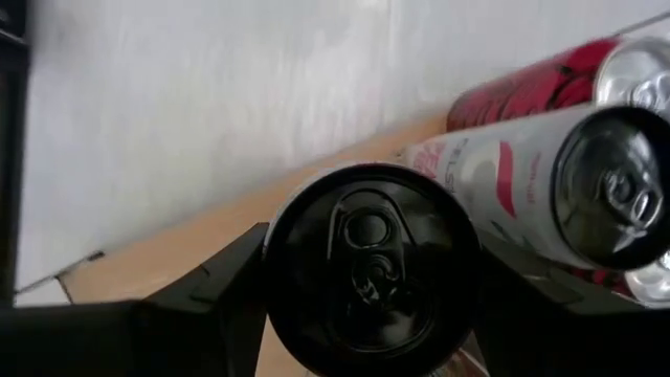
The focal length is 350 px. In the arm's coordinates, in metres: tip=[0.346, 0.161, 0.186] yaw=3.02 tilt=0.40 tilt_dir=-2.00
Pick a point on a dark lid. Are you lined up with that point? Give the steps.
Dark lid: at (373, 251)
Where the gripper would land: (365, 247)
Offset right in the image ≈ -0.002 m
Offset up in the image ≈ 0.002 m
Image right, in the arm's axes = (cos(yaw), sin(yaw)) = (cos(3.02), sin(3.02)) = (-0.993, 0.121)
Image up, in the arm's axes = (-sin(yaw), cos(yaw)) = (-0.121, -0.993)
Move = offset right × image right + offset up × image up = -0.002 × (-0.993, 0.121) + 0.002 × (-0.121, -0.993) = (0.002, -0.002) m
New position = tip + move = (0.346, 0.161) + (0.002, -0.002) = (0.348, 0.159) m
Distance to move = √(0.002² + (-0.002)²) = 0.003 m
Lined up (within 0.02 m)? 0.003 < 0.02, so yes
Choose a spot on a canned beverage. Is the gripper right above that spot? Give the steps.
Canned beverage: at (559, 187)
Where the gripper would land: (365, 247)
Offset right in the image ≈ 0.064 m
Offset up in the image ≈ 0.019 m
Image right, in the arm's axes = (cos(yaw), sin(yaw)) = (cos(3.02), sin(3.02)) = (-0.993, 0.121)
Image up, in the arm's axes = (-sin(yaw), cos(yaw)) = (-0.121, -0.993)
Move = offset right × image right + offset up × image up = 0.064 × (-0.993, 0.121) + 0.019 × (-0.121, -0.993) = (-0.066, -0.011) m
New position = tip + move = (0.346, 0.161) + (-0.066, -0.011) = (0.280, 0.150) m
Distance to move = √((-0.066)² + (-0.011)²) = 0.067 m
Lined up (within 0.02 m)? 0.067 ≥ 0.02, so no
